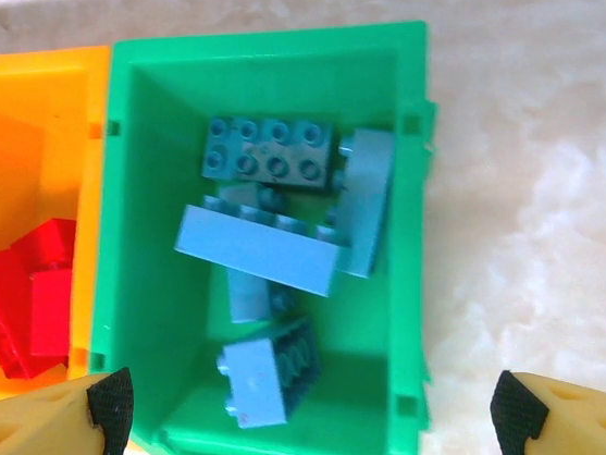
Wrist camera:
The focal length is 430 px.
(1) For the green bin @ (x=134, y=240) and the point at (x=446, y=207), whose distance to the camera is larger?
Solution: the point at (x=446, y=207)
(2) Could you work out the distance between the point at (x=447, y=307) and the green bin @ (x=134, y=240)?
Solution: 0.145 metres
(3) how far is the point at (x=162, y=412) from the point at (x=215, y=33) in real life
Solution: 0.202 metres
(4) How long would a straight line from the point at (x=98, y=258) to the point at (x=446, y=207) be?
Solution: 0.156 metres
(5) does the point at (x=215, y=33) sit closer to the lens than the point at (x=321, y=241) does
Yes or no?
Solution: no
